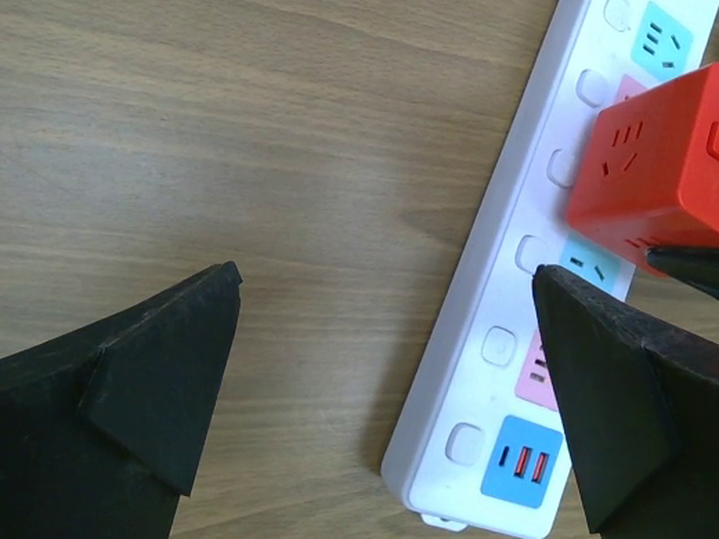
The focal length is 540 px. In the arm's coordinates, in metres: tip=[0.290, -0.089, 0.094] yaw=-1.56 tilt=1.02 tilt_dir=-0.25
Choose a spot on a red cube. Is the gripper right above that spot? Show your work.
Red cube: at (687, 174)
Spot straight below the gripper: (316, 268)
Error right in the image ≈ 0.098 m
Error up in the image ≈ 0.031 m
Image right, in the arm's axes = (cos(yaw), sin(yaw)) = (cos(-1.56), sin(-1.56)) = (0.011, -1.000)
Image up, in the arm's axes = (-sin(yaw), cos(yaw)) = (1.000, 0.011)
Move = error right · image right + error up · image up = 0.098 · (0.011, -1.000) + 0.031 · (1.000, 0.011) = (0.032, -0.098) m
New position = tip + move = (0.290, -0.089) + (0.032, -0.098) = (0.322, -0.187) m
Distance to move = √(0.032² + (-0.098)²) = 0.103 m
Lined up (within 0.02 m)? 0.103 ≥ 0.02, so no
